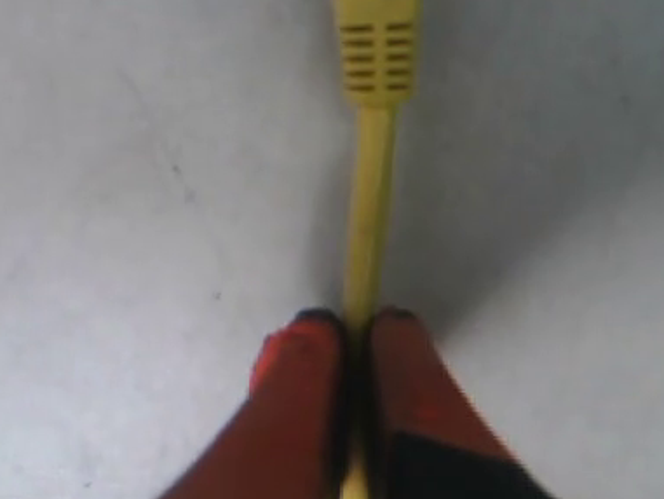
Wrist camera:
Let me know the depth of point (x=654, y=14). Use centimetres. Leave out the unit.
12.0
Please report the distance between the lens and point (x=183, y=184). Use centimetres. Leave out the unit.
12.5
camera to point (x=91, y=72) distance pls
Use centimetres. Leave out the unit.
12.0
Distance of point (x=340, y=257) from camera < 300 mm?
Yep.
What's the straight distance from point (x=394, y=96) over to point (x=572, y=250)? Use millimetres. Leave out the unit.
42
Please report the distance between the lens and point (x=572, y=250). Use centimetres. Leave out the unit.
13.0
